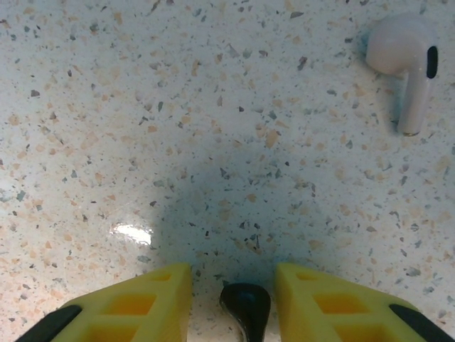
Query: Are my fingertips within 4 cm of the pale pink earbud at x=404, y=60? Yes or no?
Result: no
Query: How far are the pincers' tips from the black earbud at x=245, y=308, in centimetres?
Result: 1.1
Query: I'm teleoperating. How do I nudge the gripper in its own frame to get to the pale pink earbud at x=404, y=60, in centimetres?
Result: right by 4.7; up by 6.7; forward by 1.3
